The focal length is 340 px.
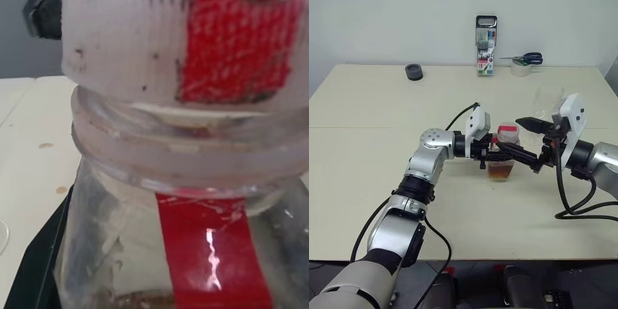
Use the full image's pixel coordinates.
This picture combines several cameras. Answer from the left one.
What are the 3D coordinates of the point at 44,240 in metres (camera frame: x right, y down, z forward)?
(-0.023, 0.018, 0.070)

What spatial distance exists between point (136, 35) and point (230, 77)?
1.7cm

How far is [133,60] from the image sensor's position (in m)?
0.059

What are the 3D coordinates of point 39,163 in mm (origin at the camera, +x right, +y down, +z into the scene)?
(-125, 9, 359)

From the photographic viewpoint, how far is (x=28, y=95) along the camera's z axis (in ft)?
1.695

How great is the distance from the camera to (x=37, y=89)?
1.740 ft

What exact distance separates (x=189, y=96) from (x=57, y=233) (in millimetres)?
40

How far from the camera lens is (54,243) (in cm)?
6.9

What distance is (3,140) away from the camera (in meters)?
0.404

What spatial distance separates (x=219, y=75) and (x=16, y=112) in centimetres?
46.5

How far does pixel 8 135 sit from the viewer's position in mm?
412

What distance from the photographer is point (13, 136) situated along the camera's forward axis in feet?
1.342

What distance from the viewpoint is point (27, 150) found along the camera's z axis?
38.1cm

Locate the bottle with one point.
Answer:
[210, 220]
